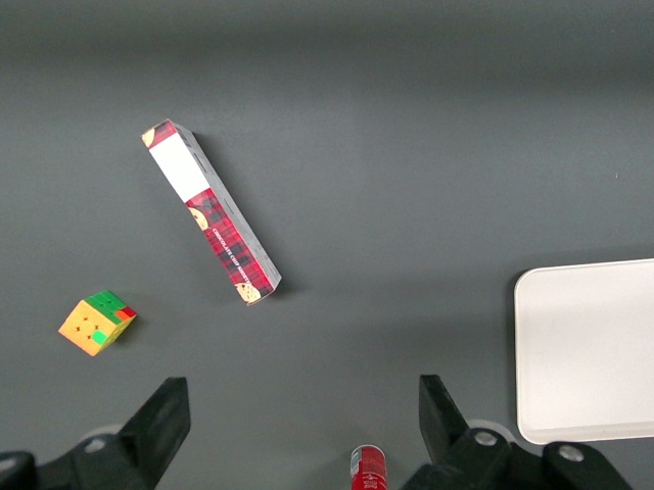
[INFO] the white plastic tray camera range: 56.6 cm
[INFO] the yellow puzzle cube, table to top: 5.4 cm
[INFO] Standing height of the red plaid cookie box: 8.7 cm
